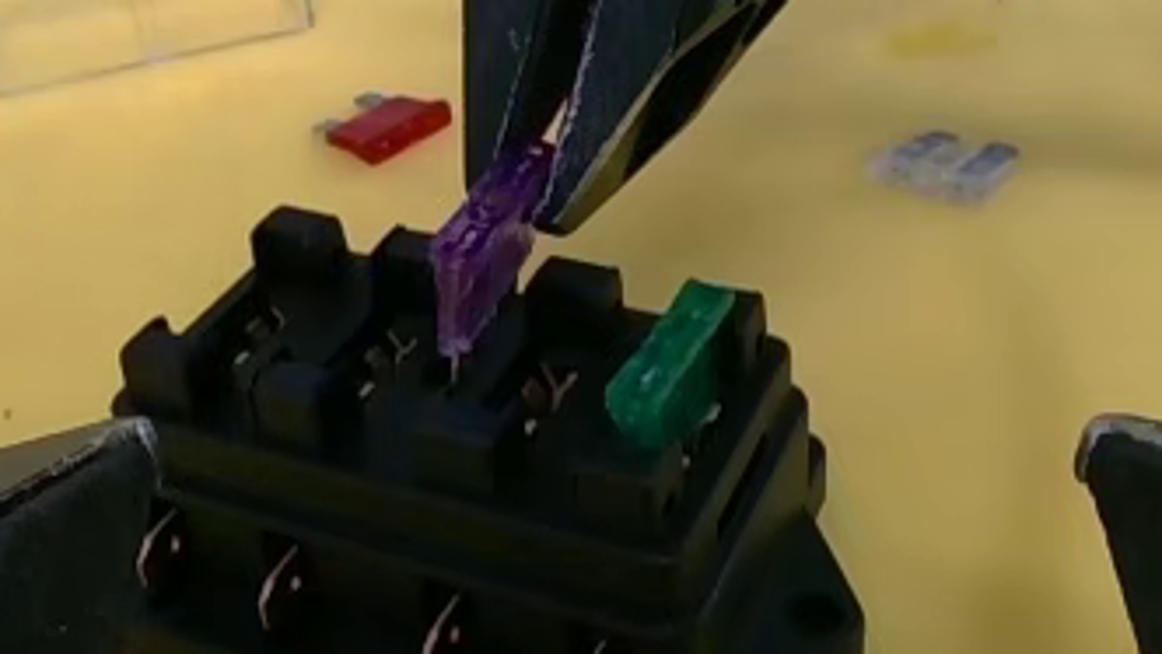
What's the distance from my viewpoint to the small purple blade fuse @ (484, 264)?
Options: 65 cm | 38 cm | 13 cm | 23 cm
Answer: 13 cm
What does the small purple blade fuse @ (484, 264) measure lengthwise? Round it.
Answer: 2 cm
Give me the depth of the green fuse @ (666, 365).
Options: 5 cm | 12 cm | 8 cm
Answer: 12 cm
